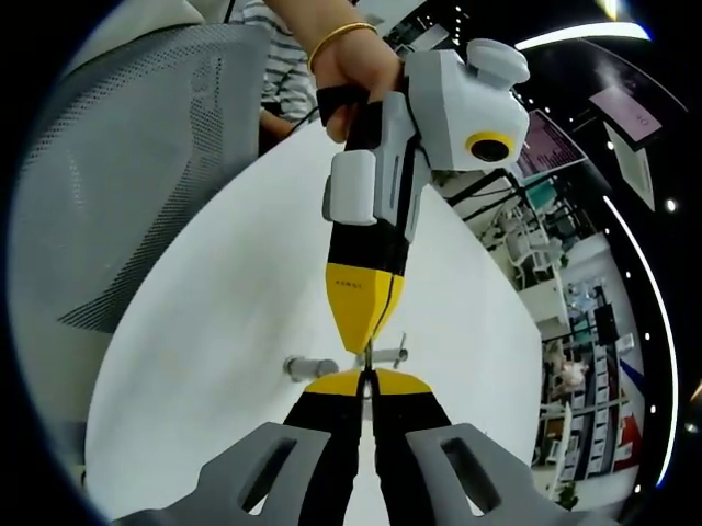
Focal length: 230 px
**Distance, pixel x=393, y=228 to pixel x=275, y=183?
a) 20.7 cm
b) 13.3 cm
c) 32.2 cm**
a)

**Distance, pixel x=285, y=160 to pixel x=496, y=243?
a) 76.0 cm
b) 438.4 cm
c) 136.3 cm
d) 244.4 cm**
d)

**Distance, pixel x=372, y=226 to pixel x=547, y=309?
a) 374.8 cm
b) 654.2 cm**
a)

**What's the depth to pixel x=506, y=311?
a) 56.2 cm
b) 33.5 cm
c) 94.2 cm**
a)

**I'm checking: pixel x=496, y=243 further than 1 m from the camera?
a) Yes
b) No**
a)

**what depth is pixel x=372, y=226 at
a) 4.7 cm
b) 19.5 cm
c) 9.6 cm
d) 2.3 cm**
c)

